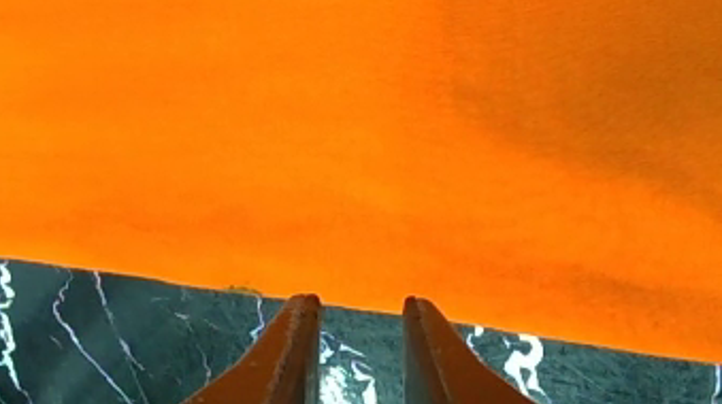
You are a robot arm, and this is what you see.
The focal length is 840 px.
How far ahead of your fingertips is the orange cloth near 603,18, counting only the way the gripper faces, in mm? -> Around 49 millimeters
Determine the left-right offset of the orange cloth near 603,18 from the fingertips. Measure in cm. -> 4.7 centimeters to the right
